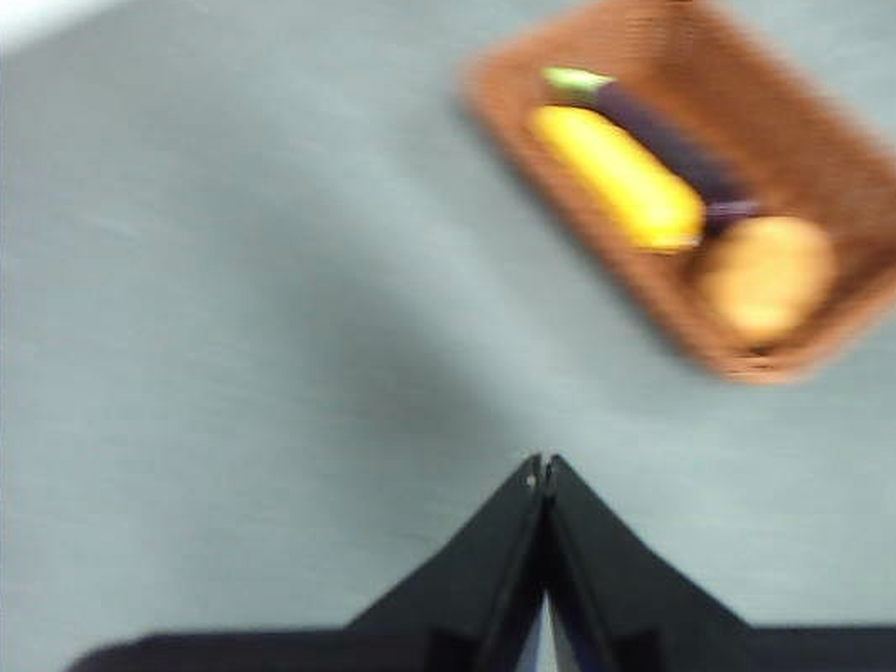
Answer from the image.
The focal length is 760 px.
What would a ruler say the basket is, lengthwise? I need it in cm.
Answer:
It comes to about 30.2 cm.
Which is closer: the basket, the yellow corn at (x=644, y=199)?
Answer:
The yellow corn is nearer.
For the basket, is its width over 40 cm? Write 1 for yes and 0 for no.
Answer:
0
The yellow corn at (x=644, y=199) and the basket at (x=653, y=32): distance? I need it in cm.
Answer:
My estimate is 16.5 cm.
